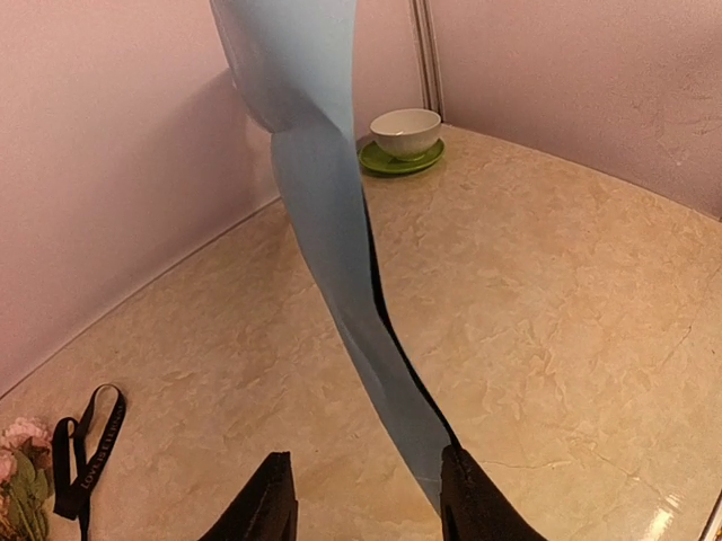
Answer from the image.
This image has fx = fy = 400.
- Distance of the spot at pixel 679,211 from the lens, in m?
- 0.45m
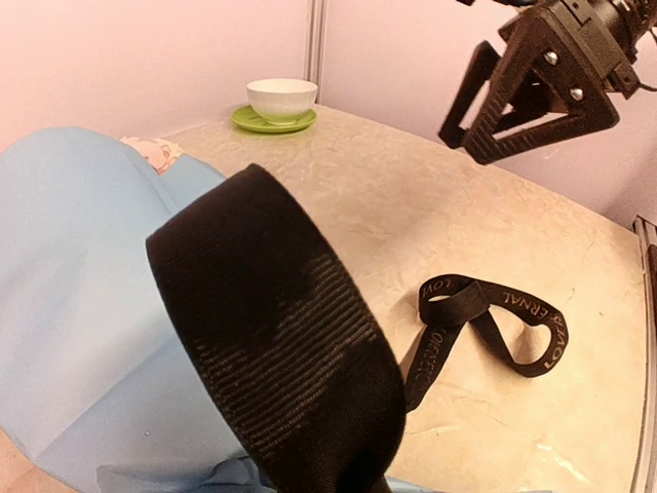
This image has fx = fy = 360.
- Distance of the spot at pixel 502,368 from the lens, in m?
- 0.23m
